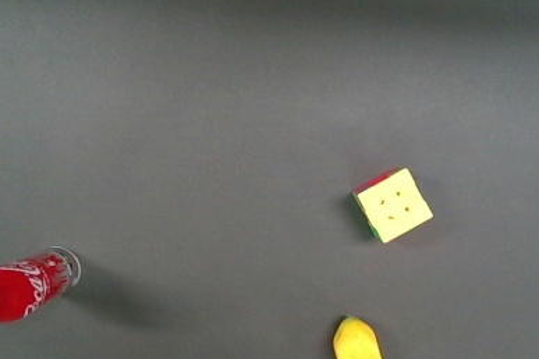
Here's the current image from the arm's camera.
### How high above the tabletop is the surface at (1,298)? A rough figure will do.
14 cm.

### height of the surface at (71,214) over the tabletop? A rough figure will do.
0 cm.

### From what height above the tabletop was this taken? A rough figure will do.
59 cm.

